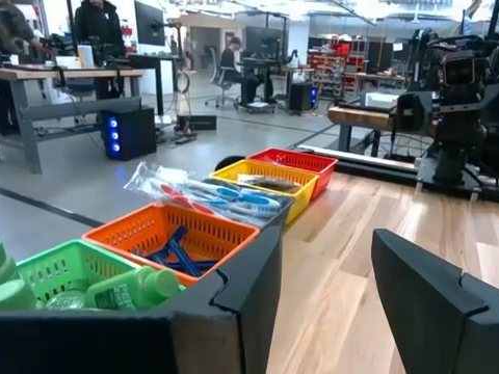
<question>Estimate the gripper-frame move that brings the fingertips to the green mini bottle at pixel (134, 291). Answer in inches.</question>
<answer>left: 6 in, then down: 4 in, then forward: 5 in</answer>
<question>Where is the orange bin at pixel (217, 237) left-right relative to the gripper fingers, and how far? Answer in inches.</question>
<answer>left: 4 in</answer>
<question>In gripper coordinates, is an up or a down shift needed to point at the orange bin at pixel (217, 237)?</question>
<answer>down</answer>
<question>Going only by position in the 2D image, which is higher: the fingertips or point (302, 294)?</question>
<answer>the fingertips</answer>
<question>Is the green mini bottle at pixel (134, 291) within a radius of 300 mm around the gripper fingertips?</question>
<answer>yes</answer>
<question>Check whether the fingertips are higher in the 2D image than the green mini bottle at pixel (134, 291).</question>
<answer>yes</answer>
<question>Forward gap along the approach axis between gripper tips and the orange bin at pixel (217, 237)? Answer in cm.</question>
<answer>around 27 cm</answer>
